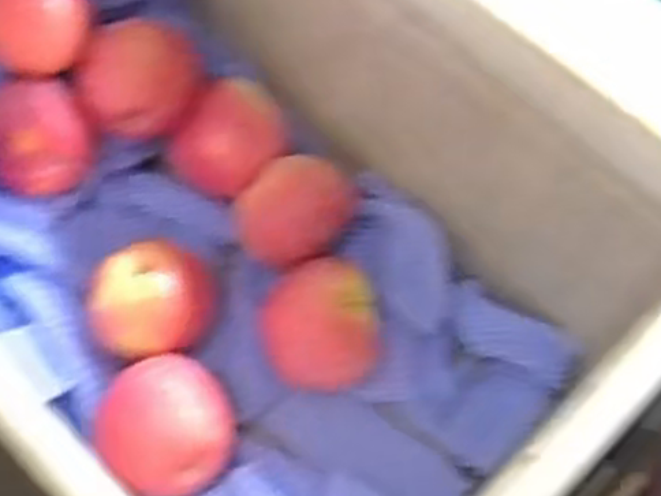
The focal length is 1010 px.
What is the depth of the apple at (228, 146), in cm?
77.0
